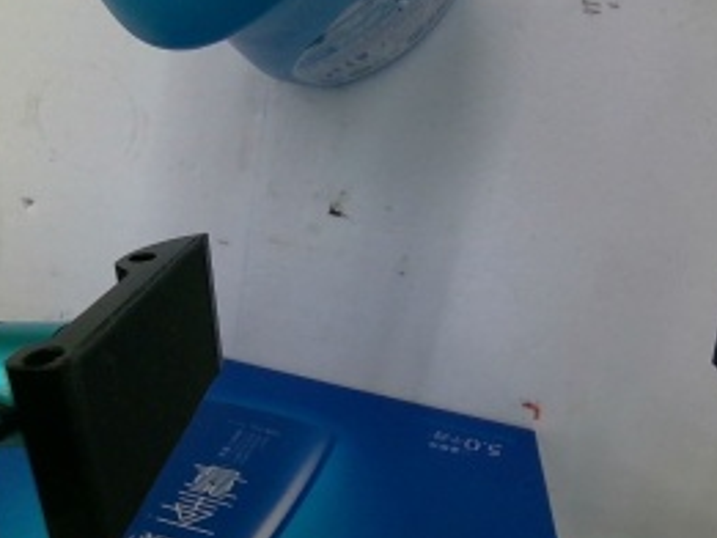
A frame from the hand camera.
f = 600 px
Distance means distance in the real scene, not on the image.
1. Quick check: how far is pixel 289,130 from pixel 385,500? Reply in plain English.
About 0.164 m apart.
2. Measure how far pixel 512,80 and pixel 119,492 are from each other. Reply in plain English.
roughly 0.230 m
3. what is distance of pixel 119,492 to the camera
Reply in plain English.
0.077 m or so.
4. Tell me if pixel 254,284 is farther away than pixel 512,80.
yep
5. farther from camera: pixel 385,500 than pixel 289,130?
nope
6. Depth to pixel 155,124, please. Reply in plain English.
About 0.286 m from the camera.
